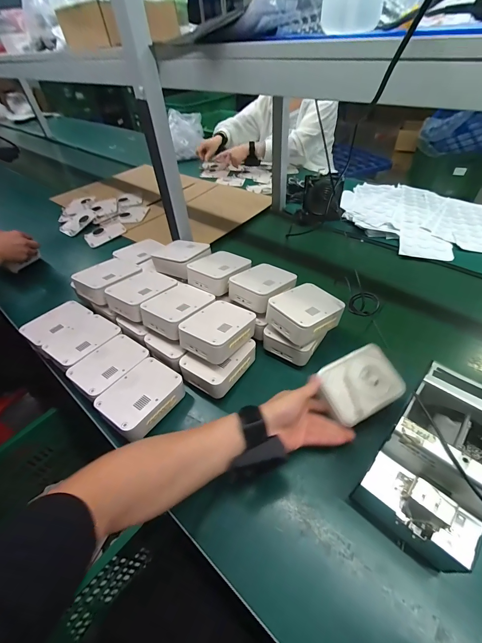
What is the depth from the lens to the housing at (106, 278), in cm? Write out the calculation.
Edges: (88, 301), (130, 260)
Actual size across the view: about 13.5 cm
Apparent size = sqrt((130 - 88)^2 + (301 - 260)^2) = 59 px
Focal length: about 280 px
Depth = focal length * actual size / apparent size = 280 * 13.5 / 59 = 64.1 cm
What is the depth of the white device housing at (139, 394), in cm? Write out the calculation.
Edges: (113, 426), (171, 368)
Actual size across the view: about 14.7 cm
Apparent size = sqrt((171 - 113)^2 + (426 - 368)^2) = 82 px
Depth = focal length * actual size / apparent size = 280 * 14.7 / 82 = 50.2 cm
